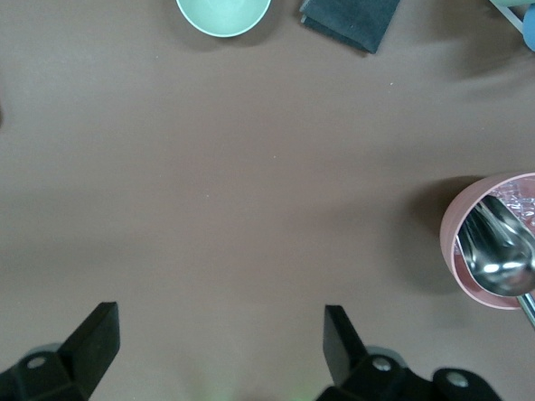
Do you need to move left to be aligned with the pink cup located at <461, 206>?
Answer:
Nope.
600mm forward along the gripper axis — would that still leave it short of the pink cup located at <461, 206>?
Answer:
Nope.
